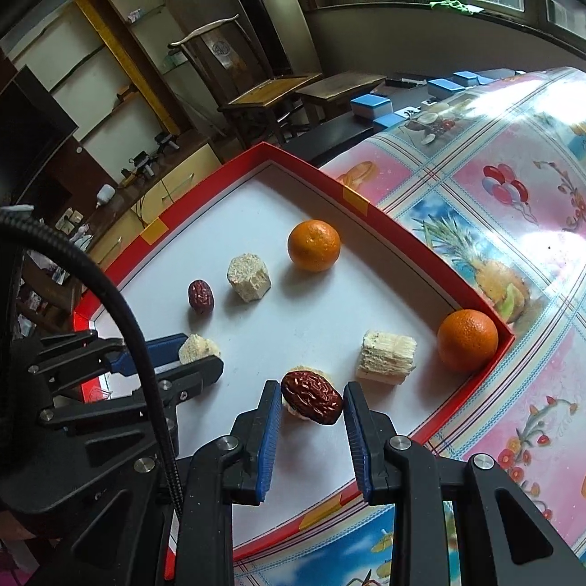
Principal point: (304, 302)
- Please state where the beige crumbly chunk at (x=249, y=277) is relative to the camera as three numbers (x, y, z) in metres, using axes x right, y down, z forward.
= (-0.037, -0.027, 0.173)
- What is the position of the date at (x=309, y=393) expressed in the camera frame? Axes: x right, y down, z forward. Answer in metres.
= (0.001, 0.031, 0.114)
